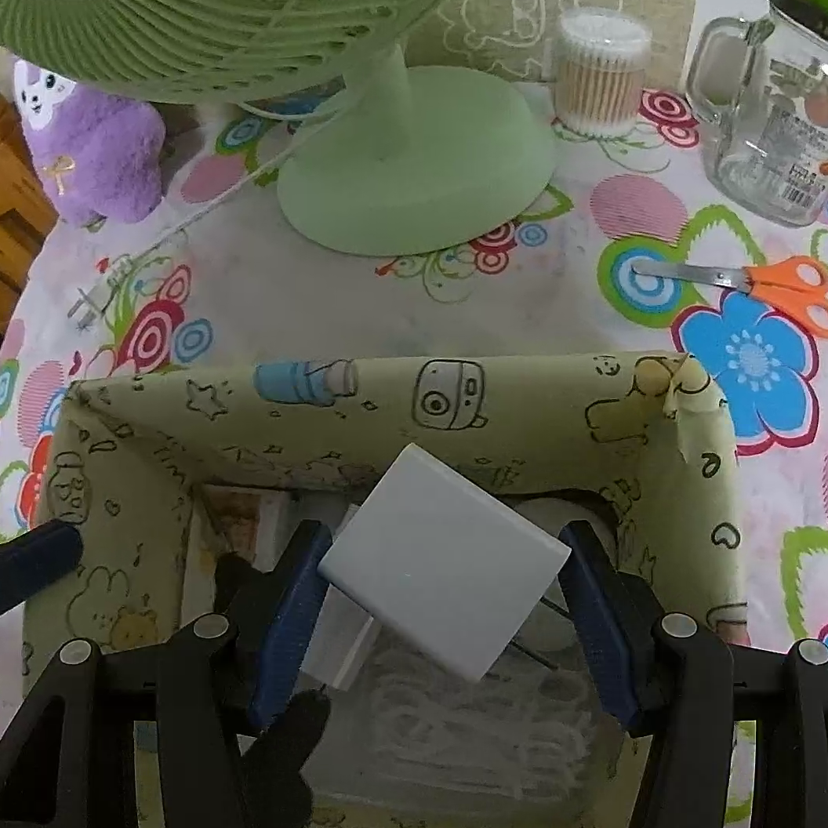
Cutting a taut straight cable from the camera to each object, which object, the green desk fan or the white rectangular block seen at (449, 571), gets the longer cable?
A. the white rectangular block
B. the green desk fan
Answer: B
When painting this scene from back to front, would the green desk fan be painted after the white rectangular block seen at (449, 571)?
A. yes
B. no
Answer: B
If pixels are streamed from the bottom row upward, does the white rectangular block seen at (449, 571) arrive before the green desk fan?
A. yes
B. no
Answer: A
